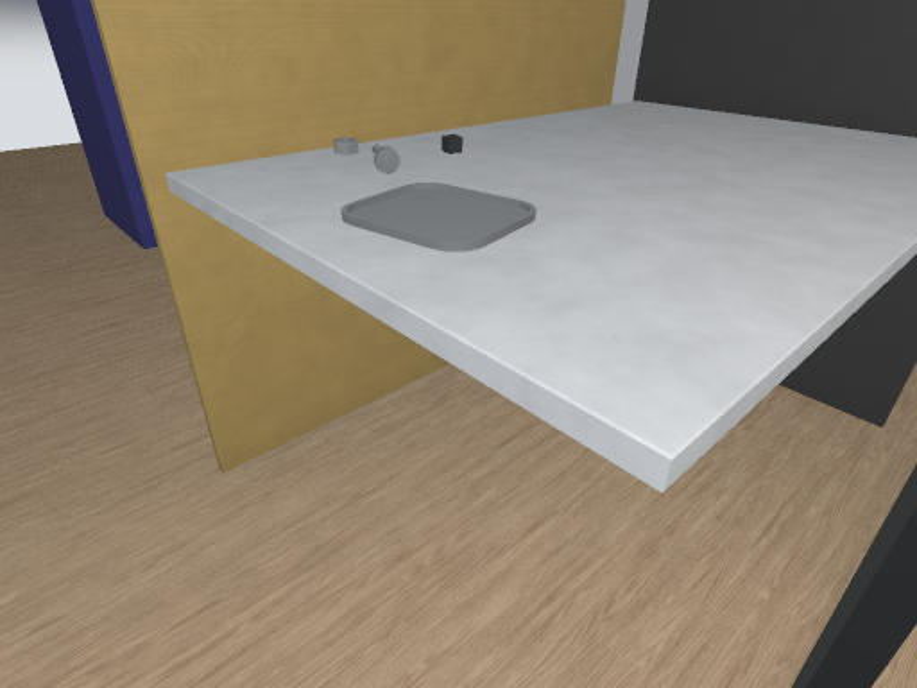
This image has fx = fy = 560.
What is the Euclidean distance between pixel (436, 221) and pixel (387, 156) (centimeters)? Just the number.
24
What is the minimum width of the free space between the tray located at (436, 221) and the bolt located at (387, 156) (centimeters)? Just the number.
10
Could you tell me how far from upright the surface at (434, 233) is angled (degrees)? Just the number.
85
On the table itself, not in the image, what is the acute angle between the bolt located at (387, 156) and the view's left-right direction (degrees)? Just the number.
72
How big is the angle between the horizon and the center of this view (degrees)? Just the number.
31
